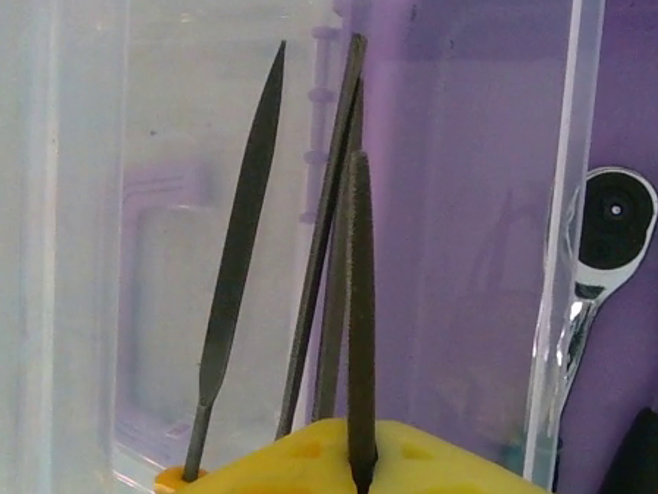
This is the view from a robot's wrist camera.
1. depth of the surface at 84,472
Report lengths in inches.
The camera is 4.6 inches from the surface at 84,472.
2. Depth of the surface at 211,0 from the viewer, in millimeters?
I'd estimate 234 millimeters.
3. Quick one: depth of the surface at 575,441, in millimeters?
The surface at 575,441 sits about 183 millimeters away.
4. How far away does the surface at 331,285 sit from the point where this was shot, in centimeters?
Around 13.8 centimeters.
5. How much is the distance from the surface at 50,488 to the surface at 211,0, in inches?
About 7.6 inches.
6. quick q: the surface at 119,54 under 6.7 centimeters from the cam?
no
